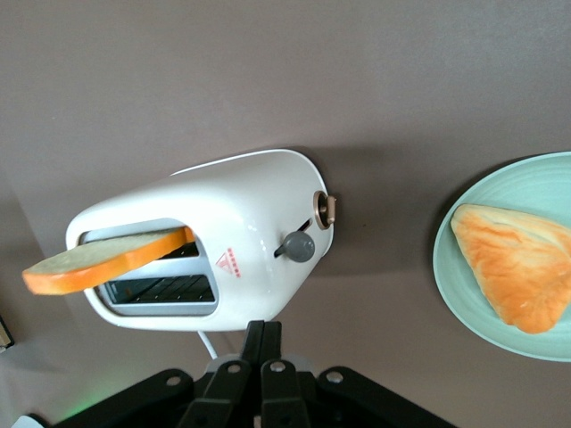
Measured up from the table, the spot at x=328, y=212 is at 1.8 inches.
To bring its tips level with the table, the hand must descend 9.4 inches.
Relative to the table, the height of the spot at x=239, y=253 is 6.3 inches.
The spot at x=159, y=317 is 6.3 inches above the table.
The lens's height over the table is 13.9 inches.
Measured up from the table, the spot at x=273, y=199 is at 4.6 inches.
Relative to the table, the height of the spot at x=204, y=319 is 6.3 inches.
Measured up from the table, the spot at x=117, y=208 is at 6.2 inches.
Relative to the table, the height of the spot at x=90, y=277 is 8.6 inches.
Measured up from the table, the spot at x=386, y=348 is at 0.0 inches.
